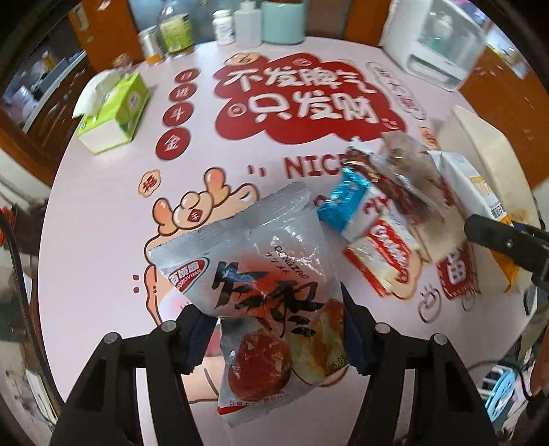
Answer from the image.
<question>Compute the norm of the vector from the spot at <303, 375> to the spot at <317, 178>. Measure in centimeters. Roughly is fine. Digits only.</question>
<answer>21</answer>
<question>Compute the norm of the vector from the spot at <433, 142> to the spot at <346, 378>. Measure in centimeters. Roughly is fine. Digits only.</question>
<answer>40</answer>
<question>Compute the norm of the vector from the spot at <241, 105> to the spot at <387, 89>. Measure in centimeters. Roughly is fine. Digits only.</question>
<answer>31</answer>
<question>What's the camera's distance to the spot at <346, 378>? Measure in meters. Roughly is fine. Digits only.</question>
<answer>0.18</answer>
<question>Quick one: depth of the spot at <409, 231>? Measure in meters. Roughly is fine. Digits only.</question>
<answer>0.21</answer>
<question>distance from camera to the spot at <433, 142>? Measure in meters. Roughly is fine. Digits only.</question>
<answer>0.28</answer>
